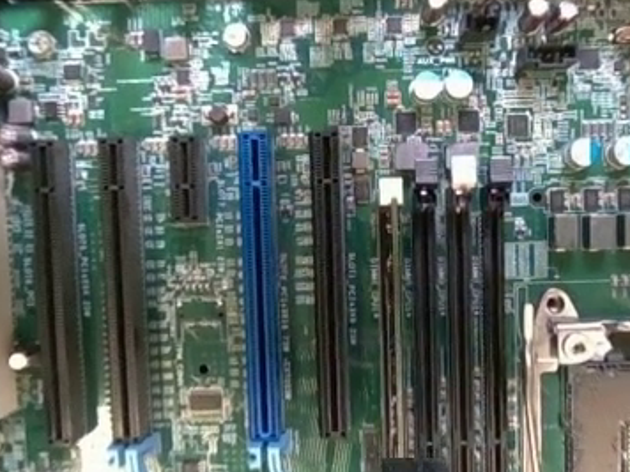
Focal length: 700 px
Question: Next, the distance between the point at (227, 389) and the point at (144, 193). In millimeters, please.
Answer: A straight line from the point at (227, 389) to the point at (144, 193) would be 64 mm long.

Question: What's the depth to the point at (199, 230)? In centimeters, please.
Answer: Relative to the camera, the point at (199, 230) sits at a depth of 21.1 cm.

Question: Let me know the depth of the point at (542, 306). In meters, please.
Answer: The camera sees the point at (542, 306) at a depth of 0.203 m.

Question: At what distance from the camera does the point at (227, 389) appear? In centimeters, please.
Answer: From the lens, the point at (227, 389) is about 21.0 cm away.

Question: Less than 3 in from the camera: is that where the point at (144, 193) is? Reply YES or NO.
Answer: NO.

